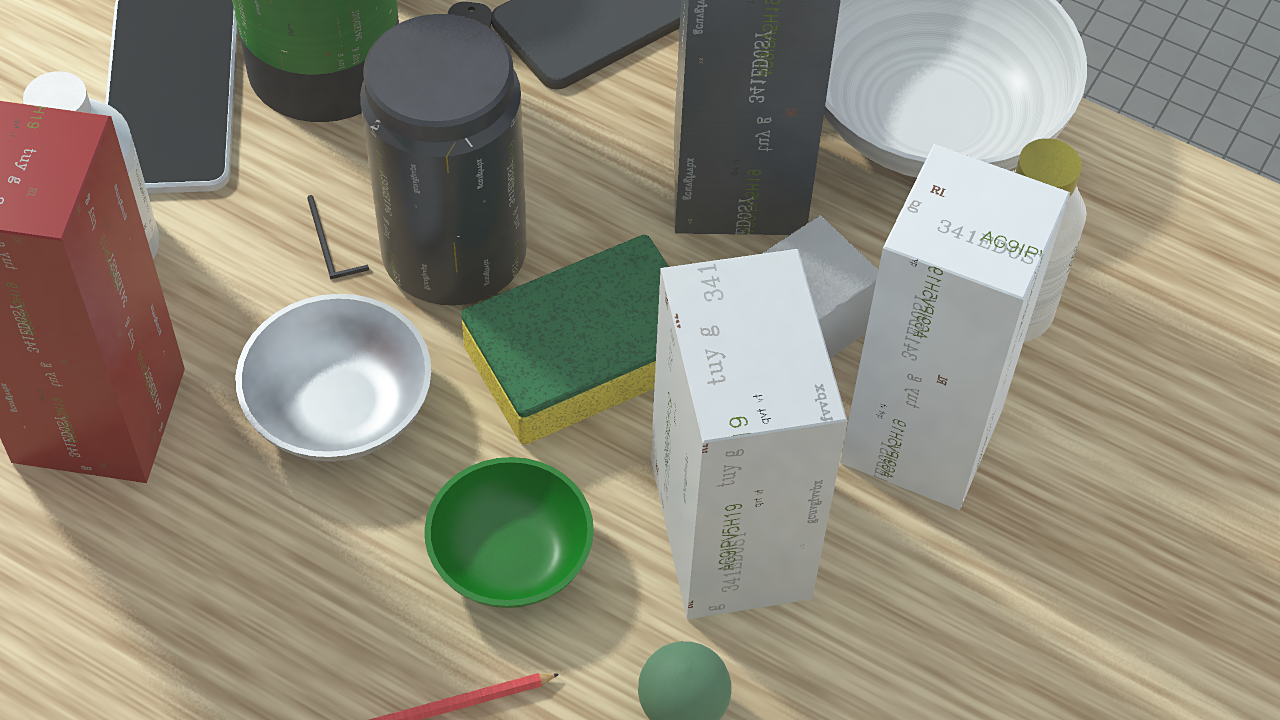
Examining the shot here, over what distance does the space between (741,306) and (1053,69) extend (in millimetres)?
349

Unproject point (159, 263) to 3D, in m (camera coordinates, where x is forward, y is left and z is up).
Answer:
(1.106, 0.254, 0.051)

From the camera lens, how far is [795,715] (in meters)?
0.972

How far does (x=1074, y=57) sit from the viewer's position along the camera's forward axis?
1.143 metres

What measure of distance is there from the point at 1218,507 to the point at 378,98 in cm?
45.8

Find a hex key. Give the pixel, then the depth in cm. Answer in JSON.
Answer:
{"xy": [325, 246], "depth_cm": 111.1}

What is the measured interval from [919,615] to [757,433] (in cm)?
18.6

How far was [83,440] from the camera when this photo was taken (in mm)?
1005

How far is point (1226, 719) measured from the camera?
3.201 ft

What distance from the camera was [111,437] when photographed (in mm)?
999

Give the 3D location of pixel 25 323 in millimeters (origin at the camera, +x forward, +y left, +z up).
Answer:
(924, 272, 16)

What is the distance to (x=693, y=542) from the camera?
934 millimetres

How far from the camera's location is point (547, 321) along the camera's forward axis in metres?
1.052

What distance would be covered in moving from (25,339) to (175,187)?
0.211 metres

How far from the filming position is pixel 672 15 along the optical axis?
1.201 m

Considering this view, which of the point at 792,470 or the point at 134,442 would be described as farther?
the point at 134,442

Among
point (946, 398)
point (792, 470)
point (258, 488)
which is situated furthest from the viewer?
point (258, 488)

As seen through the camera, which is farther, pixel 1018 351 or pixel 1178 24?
pixel 1178 24
